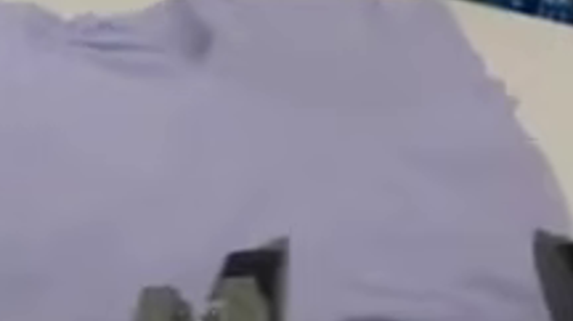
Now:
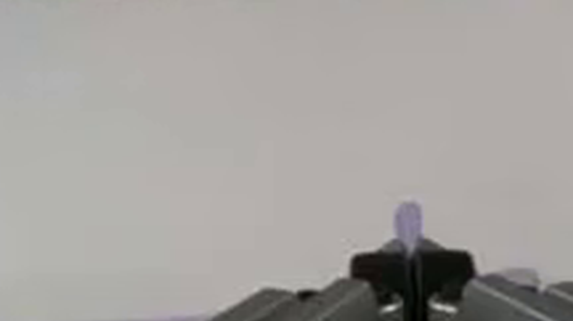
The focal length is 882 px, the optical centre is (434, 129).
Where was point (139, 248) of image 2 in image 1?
[62, 200]
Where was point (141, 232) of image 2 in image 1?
[71, 183]
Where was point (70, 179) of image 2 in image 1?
[2, 102]
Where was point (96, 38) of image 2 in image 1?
out of view
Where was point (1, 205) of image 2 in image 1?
out of view
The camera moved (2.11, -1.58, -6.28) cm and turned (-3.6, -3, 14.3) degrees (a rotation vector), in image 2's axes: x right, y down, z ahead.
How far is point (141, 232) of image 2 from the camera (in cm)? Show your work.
Same point in image 1: (71, 183)
Lens distortion: small
Corrected for the turn = (71, 183) rotated by (3.6, 3, -14.3) degrees = (142, 208)
Shift in y = 208 - 232 = -24 px
Pixels from centre = 208 - 129 = 79 px
Depth = (focal length × move down - pixels from centre × move ahead) / shift = (882 × (-1.58) - 79 × (-6.28)) / (-24) = (-1393.56 - (-496.12)) / (-24) = -897.44 / (-24) = 37.4 cm
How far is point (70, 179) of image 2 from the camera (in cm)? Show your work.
Same point in image 1: (2, 102)
Lens distortion: small
Corrected for the turn = (2, 102) rotated by (3.6, 3, -14.3) degrees = (57, 148)
Shift in y = 148 - 179 = -31 px
Pixels from centre = 148 - 129 = 19 px
Depth = (focal length × move down - pixels from centre × move ahead) / shift = (882 × (-1.58) - 19 × (-6.28)) / (-31) = (-1393.56 - (-119.32)) / (-31) = -1274.24 / (-31) = 41.1 cm
